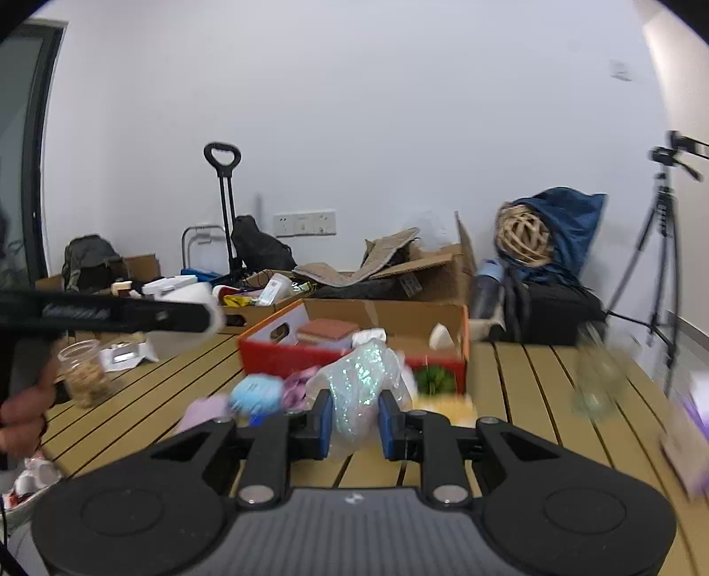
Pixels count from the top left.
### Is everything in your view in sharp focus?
No, the image is rather soft, and some things near the right edge are blurred.

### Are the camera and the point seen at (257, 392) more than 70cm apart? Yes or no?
No

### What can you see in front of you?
My gripper is holding something clear and shiny over a slatted table with an open cardboard box and assorted items on it, with bags, more boxes and a tripod further back against a plain wall.

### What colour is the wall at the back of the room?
The wall is white.

